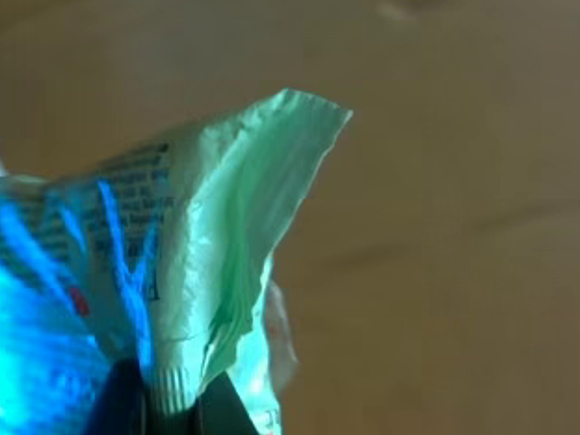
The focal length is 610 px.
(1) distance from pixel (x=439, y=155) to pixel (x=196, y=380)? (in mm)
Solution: 180 mm
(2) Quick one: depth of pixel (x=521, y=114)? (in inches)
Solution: 9.4 in
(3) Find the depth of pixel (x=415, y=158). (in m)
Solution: 0.246 m
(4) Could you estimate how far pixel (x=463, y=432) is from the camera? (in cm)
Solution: 32.9 cm
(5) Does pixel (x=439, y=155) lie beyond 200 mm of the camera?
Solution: Yes
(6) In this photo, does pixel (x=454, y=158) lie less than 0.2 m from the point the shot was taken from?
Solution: No
